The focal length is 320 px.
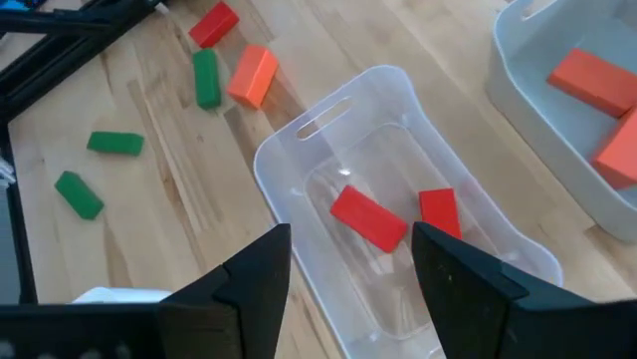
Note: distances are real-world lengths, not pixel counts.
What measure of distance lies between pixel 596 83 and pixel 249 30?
36.0 cm

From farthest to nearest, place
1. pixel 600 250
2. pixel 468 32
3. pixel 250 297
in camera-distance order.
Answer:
pixel 468 32 > pixel 600 250 > pixel 250 297

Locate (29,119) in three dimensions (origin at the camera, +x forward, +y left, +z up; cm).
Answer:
(47.6, 44.1, 9.1)

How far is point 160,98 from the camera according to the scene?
16.23 inches

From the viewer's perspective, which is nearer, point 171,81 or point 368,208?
point 368,208

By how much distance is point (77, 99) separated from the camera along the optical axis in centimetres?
45.8

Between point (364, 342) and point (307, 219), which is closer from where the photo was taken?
point (364, 342)

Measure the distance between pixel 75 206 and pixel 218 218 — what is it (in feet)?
0.666

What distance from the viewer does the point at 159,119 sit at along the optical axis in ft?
1.325

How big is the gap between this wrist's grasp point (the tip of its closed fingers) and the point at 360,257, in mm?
193

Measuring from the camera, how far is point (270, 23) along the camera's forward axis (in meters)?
0.391

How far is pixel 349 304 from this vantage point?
28.6 centimetres

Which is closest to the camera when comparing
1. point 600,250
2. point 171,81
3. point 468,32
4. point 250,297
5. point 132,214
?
point 250,297

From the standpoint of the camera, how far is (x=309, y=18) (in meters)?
0.377

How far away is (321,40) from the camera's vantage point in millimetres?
364

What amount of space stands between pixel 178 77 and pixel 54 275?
11.36 inches

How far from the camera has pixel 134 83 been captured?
43.2 centimetres

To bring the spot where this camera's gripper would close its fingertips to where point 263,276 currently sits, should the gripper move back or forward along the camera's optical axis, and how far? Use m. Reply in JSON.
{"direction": "back", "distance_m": 0.036}

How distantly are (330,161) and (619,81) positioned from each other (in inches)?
9.72

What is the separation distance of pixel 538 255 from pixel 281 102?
27.7 cm

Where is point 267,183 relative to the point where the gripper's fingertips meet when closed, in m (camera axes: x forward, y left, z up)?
(0.152, 0.057, 0.016)

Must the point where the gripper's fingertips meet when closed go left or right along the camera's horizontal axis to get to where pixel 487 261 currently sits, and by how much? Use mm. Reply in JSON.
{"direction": "right", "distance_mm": 27}

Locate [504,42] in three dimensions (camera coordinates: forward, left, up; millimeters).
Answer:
(268, -150, 115)

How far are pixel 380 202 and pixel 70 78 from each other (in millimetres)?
494

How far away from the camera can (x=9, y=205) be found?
17.23 inches

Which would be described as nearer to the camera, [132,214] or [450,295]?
[450,295]

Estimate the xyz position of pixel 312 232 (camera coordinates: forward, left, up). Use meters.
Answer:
(0.312, 0.012, -0.051)
